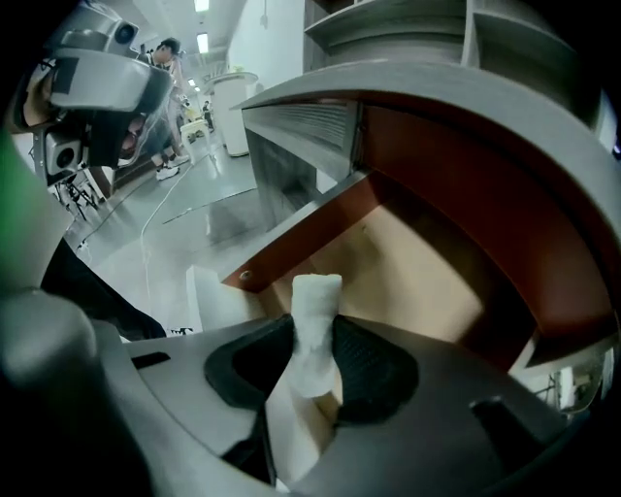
Query: Say whether the spot at pixel <210, 253> is located less than 1900 mm from the camera that shot this. Reply YES or NO.
Result: YES
Query: depth of the spot at pixel <227, 152>
Answer in millimeters.
Result: 1315 mm
Query: closest to cam between the spot at pixel <264, 344> and the spot at pixel <327, 109>?
Result: the spot at pixel <264, 344>
Query: Depth reading at the spot at pixel <190, 230> (millimeters)?
Result: 721 mm
Query: What's the distance from my viewpoint to the spot at pixel <244, 146> (millimeters)?
Result: 1163 mm
Query: How far back from the lens is the spot at pixel <390, 156> (millimeters)?
Result: 85 mm
Query: Estimate the true distance between the spot at pixel <190, 230> and the spot at pixel <264, 344>. Answer in millimeters.
Result: 968 mm
